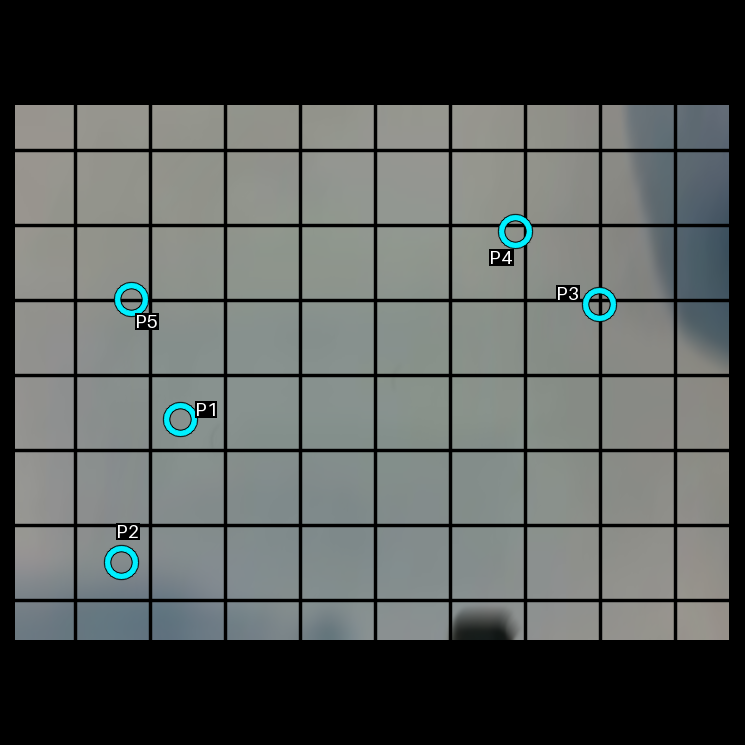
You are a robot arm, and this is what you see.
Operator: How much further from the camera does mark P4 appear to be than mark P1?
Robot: around 66 mm
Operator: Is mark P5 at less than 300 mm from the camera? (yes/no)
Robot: no
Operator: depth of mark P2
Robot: around 338 mm
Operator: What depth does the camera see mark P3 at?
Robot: around 418 mm
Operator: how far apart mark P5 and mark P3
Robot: around 228 mm
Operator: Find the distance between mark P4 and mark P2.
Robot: around 252 mm
